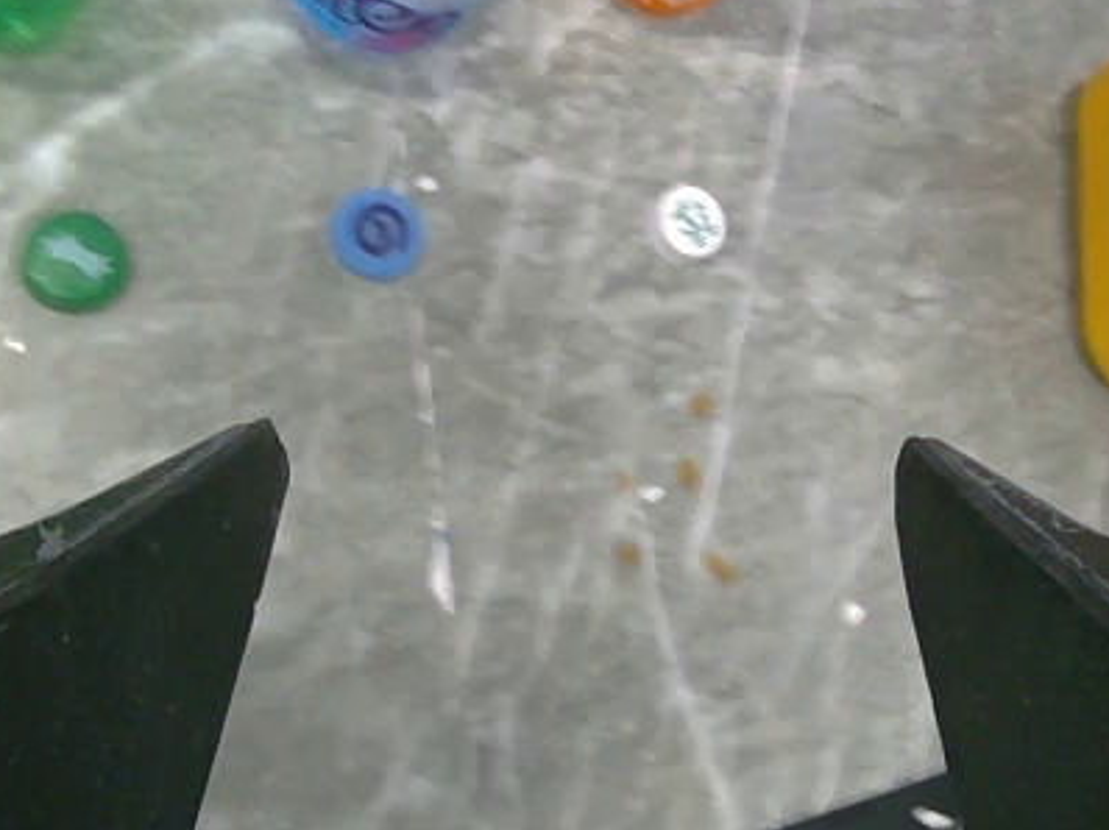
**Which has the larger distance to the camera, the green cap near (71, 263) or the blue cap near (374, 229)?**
For the green cap near (71, 263) versus the blue cap near (374, 229), the deeper object is the blue cap.

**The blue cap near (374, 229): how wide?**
From the image, the width of the blue cap near (374, 229) is estimated at 32 millimetres.

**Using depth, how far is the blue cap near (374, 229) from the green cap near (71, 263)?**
distance from the blue cap near (374, 229) to the green cap near (71, 263) is roughly 95 millimetres

